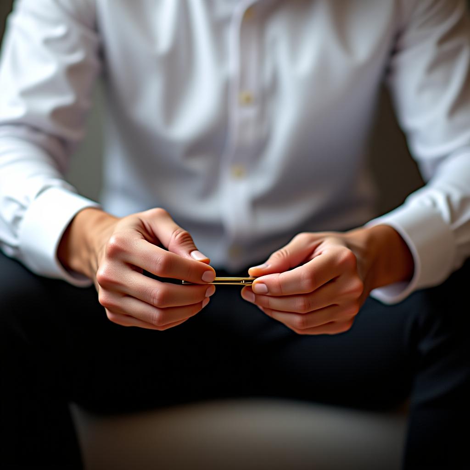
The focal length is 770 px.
Q: At what distance from the camera does the shirt cuff at (421,247) appear? In cm, please.
A: 72.2cm
Q: At what distance from the camera does pixel (6,391) appear? In cm, please.
A: 66.6cm
Q: At what distance from the camera does pixel (41,112) appear? In cm, please.
A: 78.7cm
Q: At what distance from the camera does pixel (343,301) appear? In cm, please.
A: 64.8cm
Q: At what distance from the camera does pixel (461,367) appear? In cm, please.
A: 71.2cm
